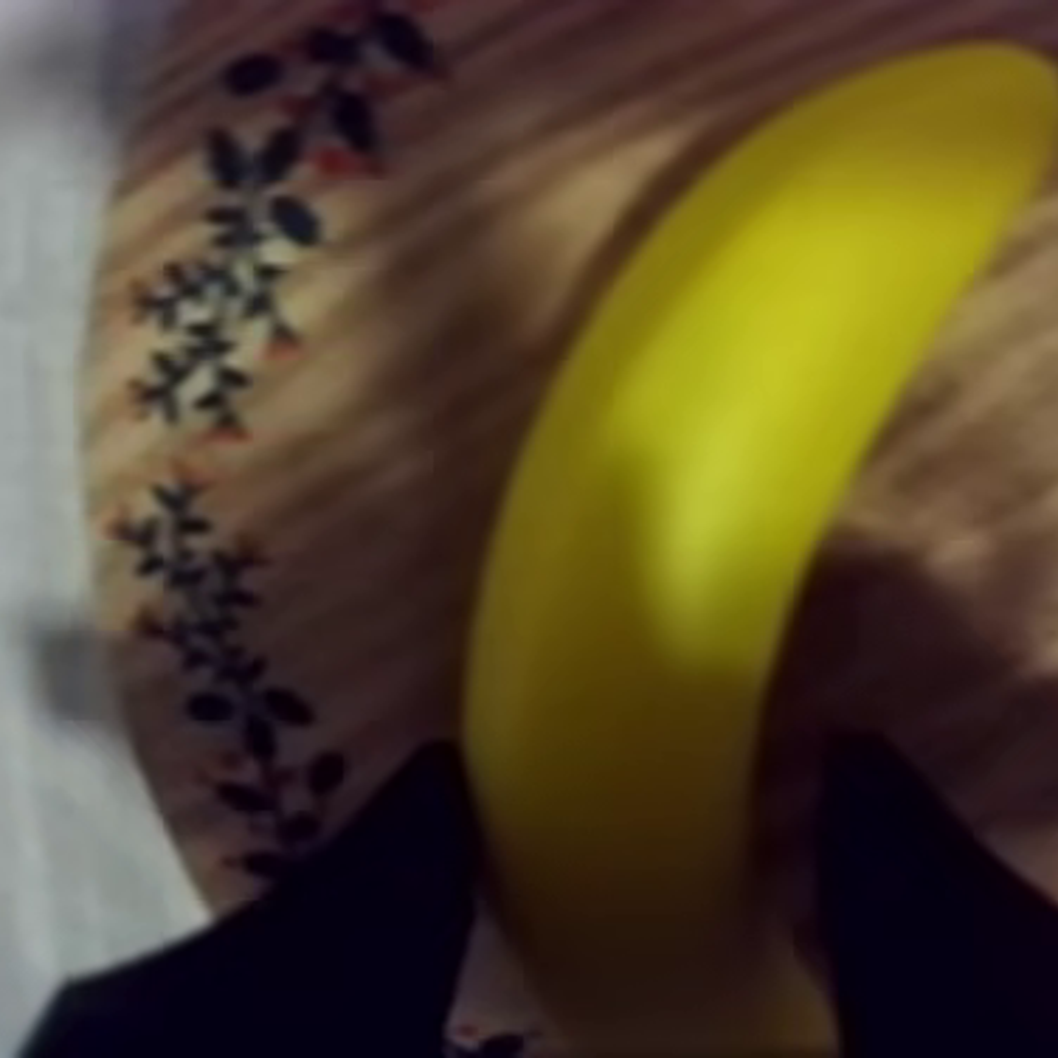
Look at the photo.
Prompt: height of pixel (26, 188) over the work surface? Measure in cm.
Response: 0.0 cm.

